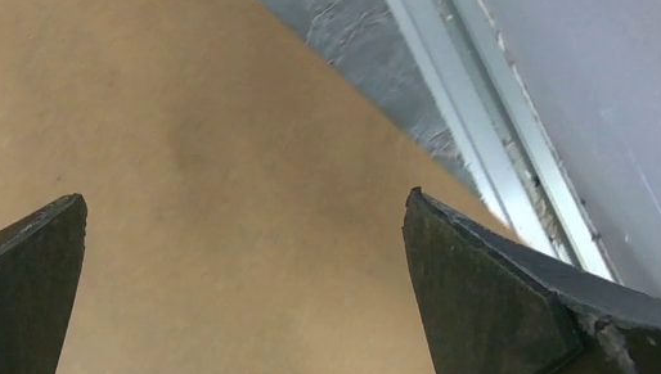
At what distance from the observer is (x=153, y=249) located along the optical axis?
198 millimetres

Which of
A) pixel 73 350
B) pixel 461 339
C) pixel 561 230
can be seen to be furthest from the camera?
pixel 561 230

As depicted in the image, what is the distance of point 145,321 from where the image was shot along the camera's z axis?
19.9 cm

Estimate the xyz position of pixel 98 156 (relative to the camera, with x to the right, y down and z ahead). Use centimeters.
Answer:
(-8.5, -1.1, 19.5)

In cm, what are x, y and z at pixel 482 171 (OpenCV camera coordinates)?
(5.3, -0.6, 20.8)

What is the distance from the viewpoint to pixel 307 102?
201 mm

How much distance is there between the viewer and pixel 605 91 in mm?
191

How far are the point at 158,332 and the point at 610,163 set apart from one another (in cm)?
17.0

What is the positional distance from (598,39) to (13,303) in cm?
17.7

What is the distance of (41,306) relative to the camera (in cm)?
11.1

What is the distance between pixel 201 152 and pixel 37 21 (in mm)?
80

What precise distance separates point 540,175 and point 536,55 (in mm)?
44

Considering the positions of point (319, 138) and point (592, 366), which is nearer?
point (592, 366)

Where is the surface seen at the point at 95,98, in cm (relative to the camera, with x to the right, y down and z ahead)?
(-8.7, -3.3, 19.4)

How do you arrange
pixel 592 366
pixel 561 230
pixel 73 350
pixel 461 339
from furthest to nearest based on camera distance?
pixel 561 230 > pixel 73 350 > pixel 461 339 > pixel 592 366

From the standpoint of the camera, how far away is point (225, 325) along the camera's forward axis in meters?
0.201

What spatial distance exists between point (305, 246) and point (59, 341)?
9.6 cm

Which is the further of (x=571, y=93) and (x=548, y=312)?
(x=571, y=93)

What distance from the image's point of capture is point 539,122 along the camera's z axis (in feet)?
0.719

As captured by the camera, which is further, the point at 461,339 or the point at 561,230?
the point at 561,230

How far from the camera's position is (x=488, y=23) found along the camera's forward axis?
0.216 m

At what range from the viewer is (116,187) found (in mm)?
196

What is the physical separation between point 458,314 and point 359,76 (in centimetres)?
10.9
